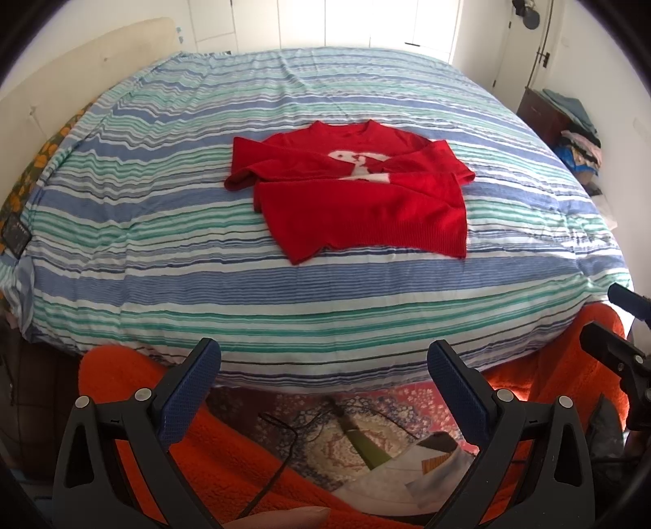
| further back: point (401,304) or point (136,209) | point (136,209) |
| the bed at (122,228) range from camera | 35.6 centimetres |
| camera-to-point (206,85) distance | 71.5 centimetres |
